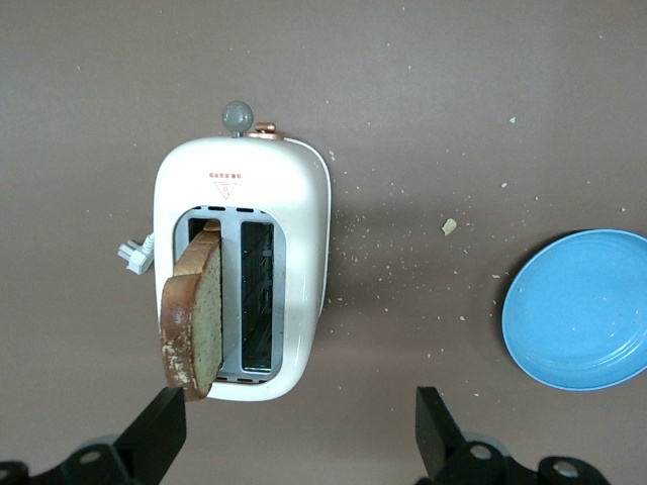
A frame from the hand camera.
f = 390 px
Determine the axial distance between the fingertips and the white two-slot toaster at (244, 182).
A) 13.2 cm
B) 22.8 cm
A
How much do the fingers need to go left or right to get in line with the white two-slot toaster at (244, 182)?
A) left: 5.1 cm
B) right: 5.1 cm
A
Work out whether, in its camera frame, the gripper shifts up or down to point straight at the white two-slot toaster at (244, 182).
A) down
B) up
B
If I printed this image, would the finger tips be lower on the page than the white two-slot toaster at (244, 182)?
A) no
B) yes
B
